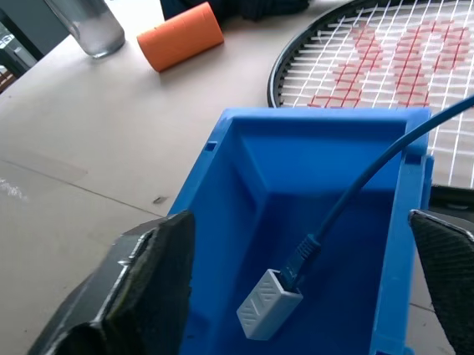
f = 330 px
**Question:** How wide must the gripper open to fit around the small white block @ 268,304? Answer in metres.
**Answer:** 0.026 m

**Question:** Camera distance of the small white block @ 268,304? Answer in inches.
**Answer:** 7.3 in

